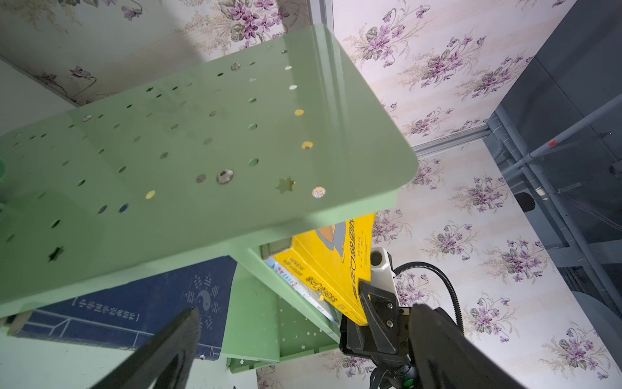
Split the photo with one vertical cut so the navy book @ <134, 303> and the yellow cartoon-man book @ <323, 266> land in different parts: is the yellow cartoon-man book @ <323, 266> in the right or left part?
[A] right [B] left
A
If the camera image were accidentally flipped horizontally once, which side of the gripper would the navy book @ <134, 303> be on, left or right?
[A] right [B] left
A
